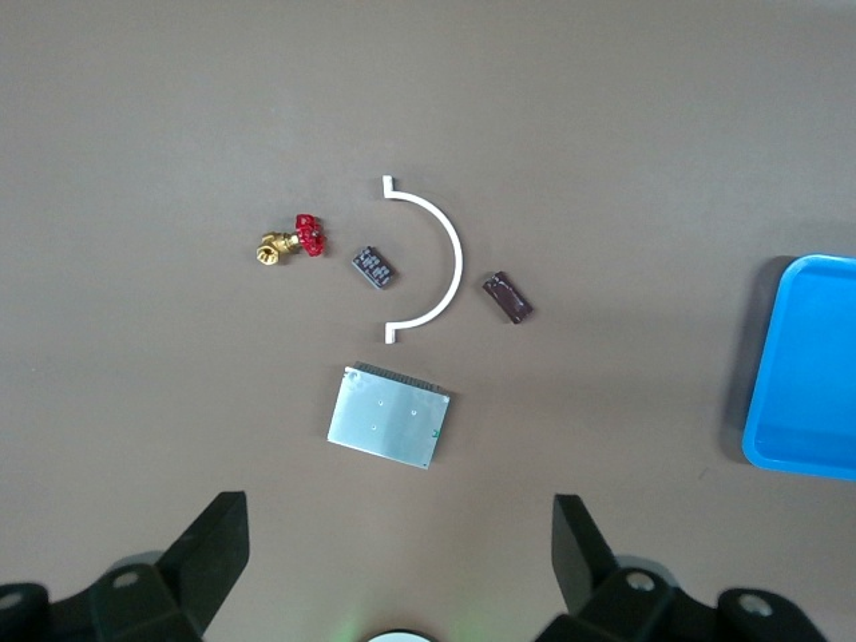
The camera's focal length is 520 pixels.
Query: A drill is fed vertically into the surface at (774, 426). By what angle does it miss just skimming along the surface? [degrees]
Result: 89
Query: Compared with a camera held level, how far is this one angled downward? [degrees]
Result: 80
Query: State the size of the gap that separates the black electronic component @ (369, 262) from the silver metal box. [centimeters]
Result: 9.1
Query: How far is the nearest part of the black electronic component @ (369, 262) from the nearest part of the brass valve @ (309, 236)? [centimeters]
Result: 3.6
